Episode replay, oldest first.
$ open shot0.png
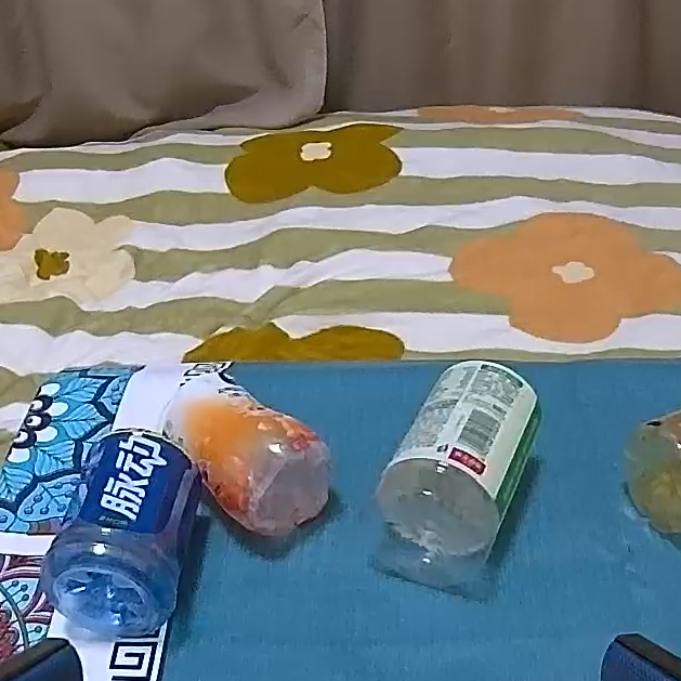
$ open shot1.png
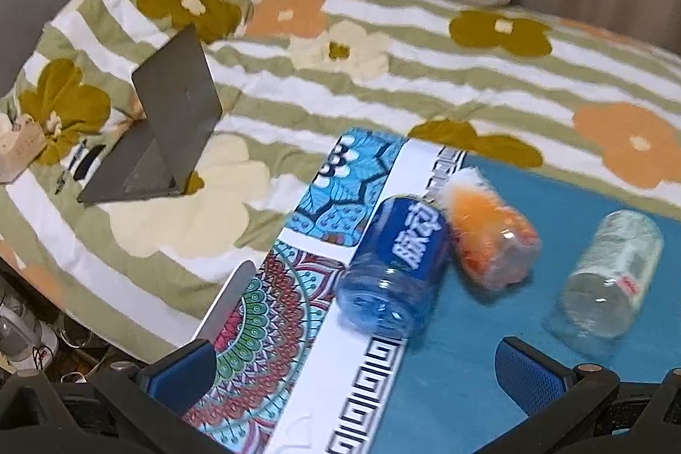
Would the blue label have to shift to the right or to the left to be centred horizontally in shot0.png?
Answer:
right
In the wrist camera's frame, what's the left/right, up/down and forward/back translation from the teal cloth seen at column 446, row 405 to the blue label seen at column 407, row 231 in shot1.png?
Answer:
2.6 cm to the left, 11.8 cm up, 1.6 cm forward
